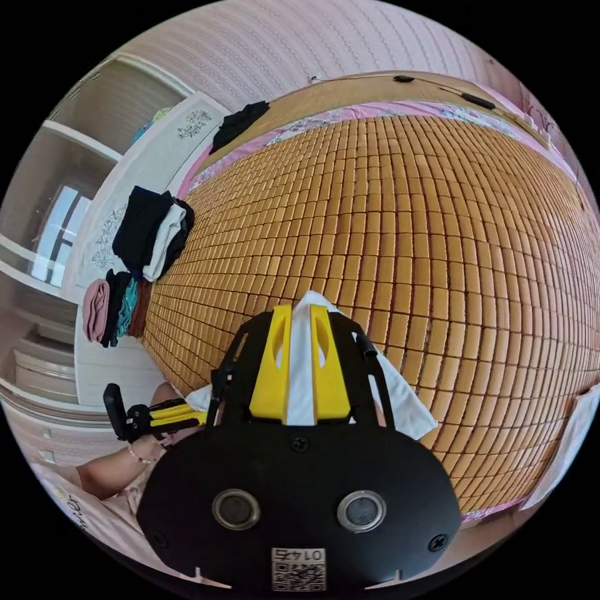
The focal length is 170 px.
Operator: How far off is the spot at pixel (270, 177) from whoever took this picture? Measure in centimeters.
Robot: roughly 40.7 centimeters
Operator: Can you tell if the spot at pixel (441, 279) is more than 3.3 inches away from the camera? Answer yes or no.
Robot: yes
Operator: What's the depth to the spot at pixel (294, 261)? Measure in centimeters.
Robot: roughly 30.4 centimeters
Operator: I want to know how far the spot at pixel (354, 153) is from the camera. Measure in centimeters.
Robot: roughly 29.0 centimeters
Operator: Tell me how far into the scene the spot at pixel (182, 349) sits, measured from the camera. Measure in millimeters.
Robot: roughly 406 millimeters
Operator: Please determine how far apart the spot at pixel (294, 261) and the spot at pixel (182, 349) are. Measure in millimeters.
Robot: roughly 381 millimeters
